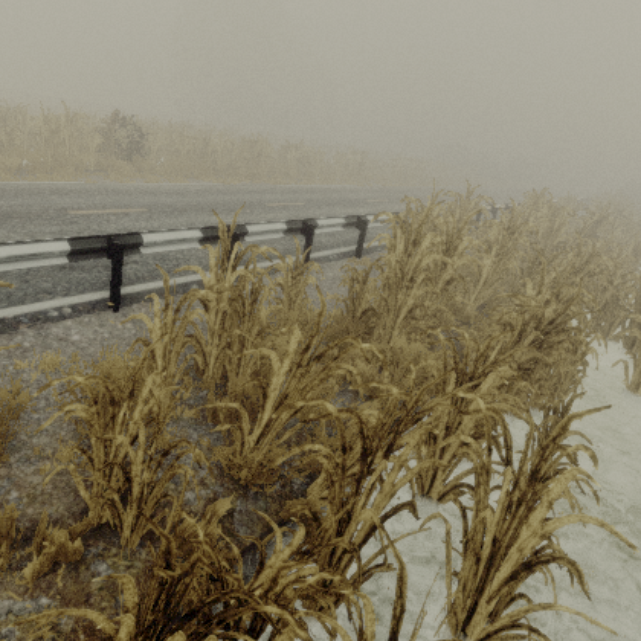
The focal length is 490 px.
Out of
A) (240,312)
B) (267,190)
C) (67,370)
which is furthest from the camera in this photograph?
(267,190)

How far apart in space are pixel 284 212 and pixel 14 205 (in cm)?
647

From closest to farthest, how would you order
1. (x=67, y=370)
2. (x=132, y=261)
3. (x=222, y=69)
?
(x=67, y=370) < (x=132, y=261) < (x=222, y=69)

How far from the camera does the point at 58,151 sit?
14.4 meters

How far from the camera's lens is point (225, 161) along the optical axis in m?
20.6

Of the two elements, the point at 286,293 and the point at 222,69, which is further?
the point at 222,69

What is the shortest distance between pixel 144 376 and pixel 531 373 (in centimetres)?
419

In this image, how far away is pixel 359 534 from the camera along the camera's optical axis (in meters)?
3.14

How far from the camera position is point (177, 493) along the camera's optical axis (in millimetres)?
3705

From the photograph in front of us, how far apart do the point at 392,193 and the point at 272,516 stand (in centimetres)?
2086

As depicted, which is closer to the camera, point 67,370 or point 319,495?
point 319,495

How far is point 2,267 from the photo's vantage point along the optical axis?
16.4 feet

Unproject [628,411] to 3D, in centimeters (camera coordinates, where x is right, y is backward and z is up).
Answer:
(454, -765, -128)

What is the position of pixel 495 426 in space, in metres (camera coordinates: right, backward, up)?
(1.60, -4.74, -0.94)

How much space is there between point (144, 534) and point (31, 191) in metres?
9.75

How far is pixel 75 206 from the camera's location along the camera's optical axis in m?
9.61

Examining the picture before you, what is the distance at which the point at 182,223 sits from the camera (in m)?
9.95

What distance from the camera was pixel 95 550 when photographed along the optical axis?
316 cm

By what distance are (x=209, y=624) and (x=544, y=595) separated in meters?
3.16

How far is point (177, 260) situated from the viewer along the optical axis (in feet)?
25.9

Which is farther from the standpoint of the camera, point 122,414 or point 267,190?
point 267,190
